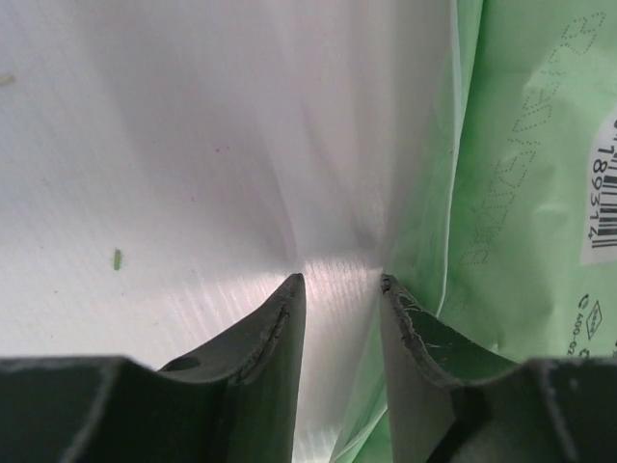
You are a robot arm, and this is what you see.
<question>Looking at this photo, what's the depth of the green bag at x=573, y=251? Tell me briefly.</question>
<answer>13.1 cm.</answer>
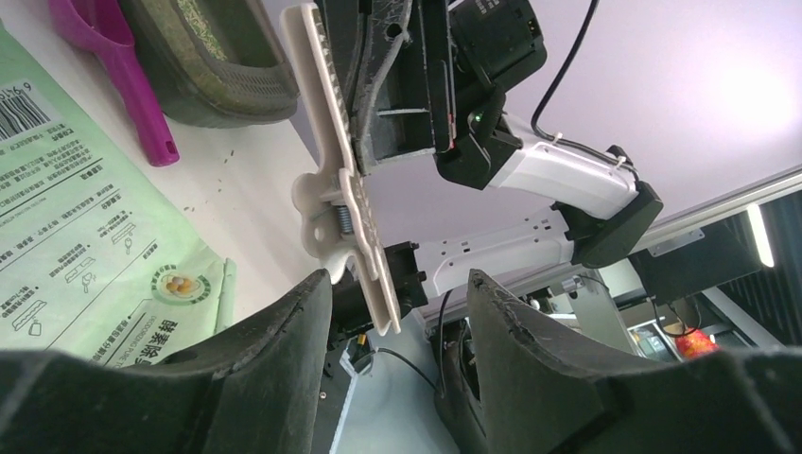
<question>Looking at this photo, what's the depth of the scoop at x=90, y=24? Tell me briefly.</question>
<answer>37.3 cm.</answer>
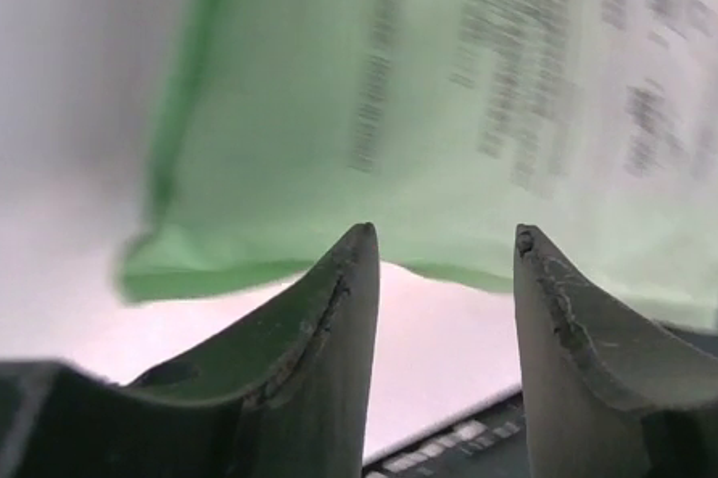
<question>Looking at this photo, what's the depth of the green bag at x=493, y=29? Tell me briefly.</question>
<answer>19.7 cm.</answer>
